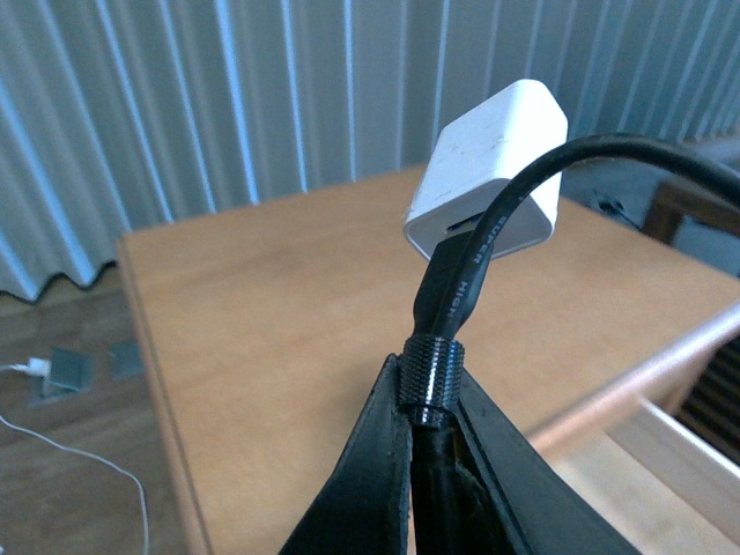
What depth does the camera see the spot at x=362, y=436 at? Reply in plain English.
The depth is 7 cm.

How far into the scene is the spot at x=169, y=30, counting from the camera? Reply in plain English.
The camera is 109 cm from the spot at x=169, y=30.

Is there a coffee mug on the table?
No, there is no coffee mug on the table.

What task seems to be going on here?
Handling a charger and its cable

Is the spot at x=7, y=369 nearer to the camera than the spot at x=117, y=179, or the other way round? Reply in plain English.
That would be the spot at x=7, y=369.

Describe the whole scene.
A dark gripper holds a black cable with a white charger at its end, above a brown tabletop. Pale grey-blue curtains or panels with vertical folds hang behind the table. On the floor to the left, a white cable runs near a floor outlet.

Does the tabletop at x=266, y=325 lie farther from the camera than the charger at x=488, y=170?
Yes

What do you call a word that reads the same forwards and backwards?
A palindrome

